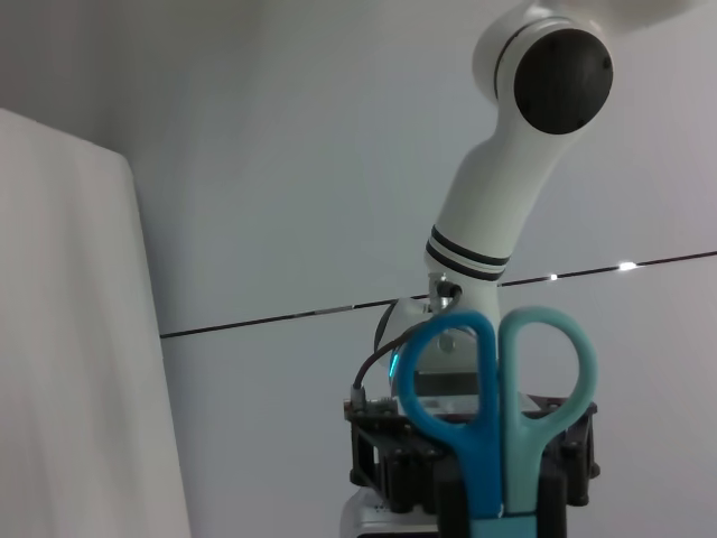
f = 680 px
closest between pixel (115,450) and pixel (11,352):
pixel (11,352)
pixel (149,93) range from camera:
28 inches
distance from camera to pixel (361,107):
28 inches
